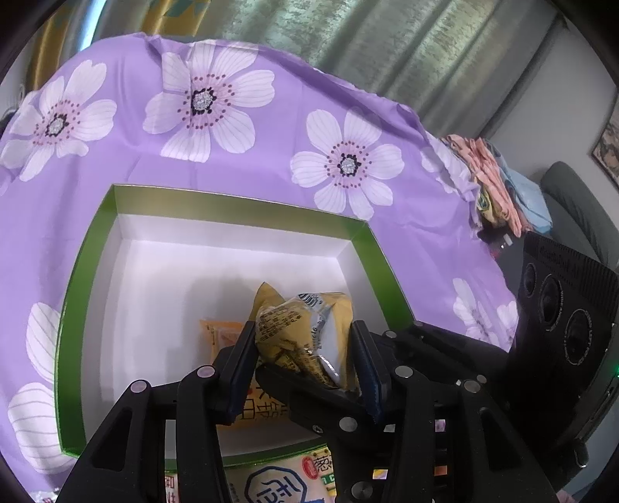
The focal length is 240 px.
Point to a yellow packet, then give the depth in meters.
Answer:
(306, 333), 0.100 meters

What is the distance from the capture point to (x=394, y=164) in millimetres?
420

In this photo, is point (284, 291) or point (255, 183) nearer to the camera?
point (284, 291)

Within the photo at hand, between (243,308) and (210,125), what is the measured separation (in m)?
0.287

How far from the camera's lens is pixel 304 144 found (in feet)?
1.201

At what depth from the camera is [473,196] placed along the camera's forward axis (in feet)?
1.670

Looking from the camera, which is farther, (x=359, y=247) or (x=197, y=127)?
(x=197, y=127)

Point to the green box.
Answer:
(70,310)

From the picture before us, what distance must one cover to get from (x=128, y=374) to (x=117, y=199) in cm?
13.5

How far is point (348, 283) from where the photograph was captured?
26.7 centimetres

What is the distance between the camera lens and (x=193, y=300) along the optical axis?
0.595 feet

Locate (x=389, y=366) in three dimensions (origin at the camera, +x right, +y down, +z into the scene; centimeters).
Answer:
(3.1, 3.9, 8.1)

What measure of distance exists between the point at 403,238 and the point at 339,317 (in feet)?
1.111

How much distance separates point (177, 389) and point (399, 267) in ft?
1.077

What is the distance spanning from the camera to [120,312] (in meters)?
0.142

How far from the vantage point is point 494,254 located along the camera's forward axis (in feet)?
1.869

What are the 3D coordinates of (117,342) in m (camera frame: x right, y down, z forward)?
(-0.140, 0.058, 0.127)

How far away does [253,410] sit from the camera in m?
0.126

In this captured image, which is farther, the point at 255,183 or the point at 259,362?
the point at 255,183
